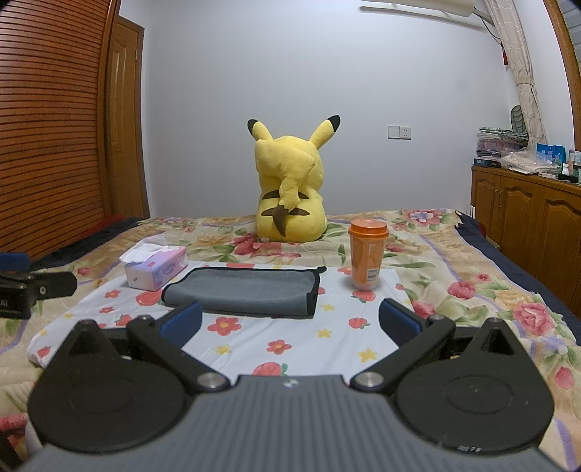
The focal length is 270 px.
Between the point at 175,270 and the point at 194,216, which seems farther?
the point at 194,216

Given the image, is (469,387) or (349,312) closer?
(469,387)

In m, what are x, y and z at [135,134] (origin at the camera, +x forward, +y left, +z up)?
(1.747, 1.235, 0.818)

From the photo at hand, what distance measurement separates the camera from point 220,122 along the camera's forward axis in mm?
1768

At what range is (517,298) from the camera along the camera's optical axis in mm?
440

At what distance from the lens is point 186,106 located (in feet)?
5.742

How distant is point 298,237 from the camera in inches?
34.00

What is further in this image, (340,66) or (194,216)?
(194,216)

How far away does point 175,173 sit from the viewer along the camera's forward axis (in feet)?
6.315

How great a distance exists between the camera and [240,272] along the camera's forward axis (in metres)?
0.615

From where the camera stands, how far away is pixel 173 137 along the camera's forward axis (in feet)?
6.016

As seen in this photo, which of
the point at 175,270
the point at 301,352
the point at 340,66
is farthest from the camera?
the point at 340,66

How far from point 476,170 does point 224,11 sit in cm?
223.4

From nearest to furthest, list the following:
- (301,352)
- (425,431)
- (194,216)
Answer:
(425,431) → (301,352) → (194,216)

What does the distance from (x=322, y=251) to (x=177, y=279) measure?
1.389 ft

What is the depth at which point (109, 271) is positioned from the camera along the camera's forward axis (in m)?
0.647

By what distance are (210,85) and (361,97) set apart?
1090mm

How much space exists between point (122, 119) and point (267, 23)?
1.287 metres

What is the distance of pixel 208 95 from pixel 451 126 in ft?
5.835

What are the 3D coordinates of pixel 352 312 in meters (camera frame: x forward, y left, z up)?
(0.460, -0.107, -0.133)

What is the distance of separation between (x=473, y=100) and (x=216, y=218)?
6.375ft

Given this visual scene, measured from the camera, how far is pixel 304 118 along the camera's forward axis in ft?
5.586

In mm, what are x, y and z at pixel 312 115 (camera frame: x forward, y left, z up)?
(1691, -137, 832)
